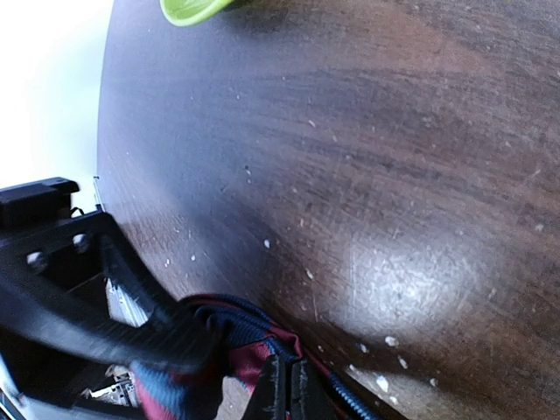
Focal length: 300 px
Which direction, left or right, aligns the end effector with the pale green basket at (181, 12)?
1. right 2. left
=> 2
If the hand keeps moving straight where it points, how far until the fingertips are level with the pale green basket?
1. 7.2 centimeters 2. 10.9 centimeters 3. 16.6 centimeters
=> 1
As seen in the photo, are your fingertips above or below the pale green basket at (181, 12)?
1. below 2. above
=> 1
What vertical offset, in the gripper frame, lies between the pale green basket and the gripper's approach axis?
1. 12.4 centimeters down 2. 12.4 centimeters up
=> 2
